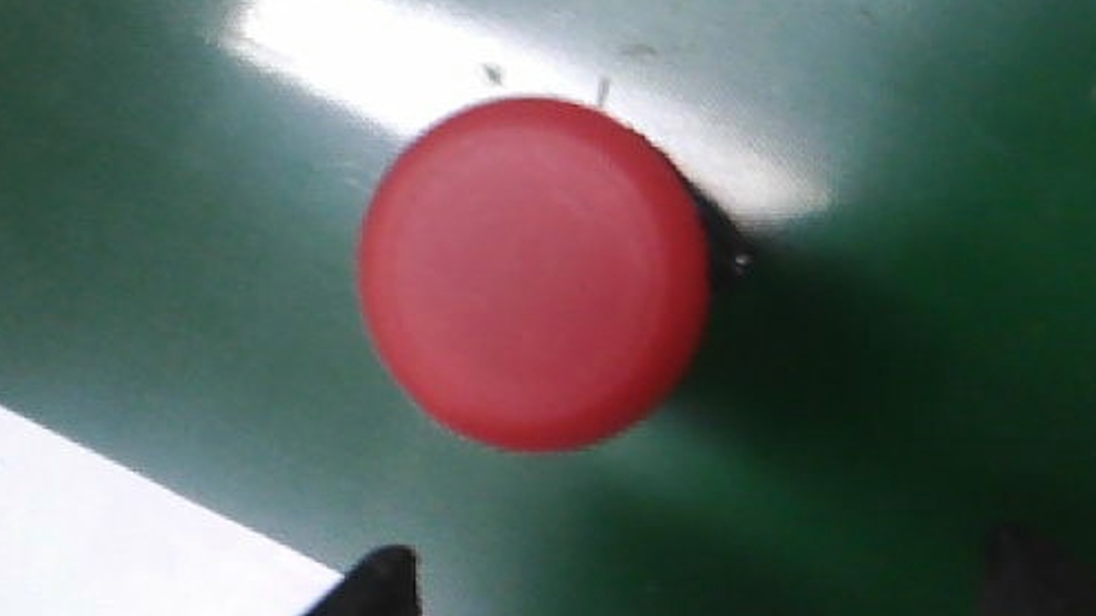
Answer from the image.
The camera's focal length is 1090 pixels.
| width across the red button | 3.3 centimetres. |
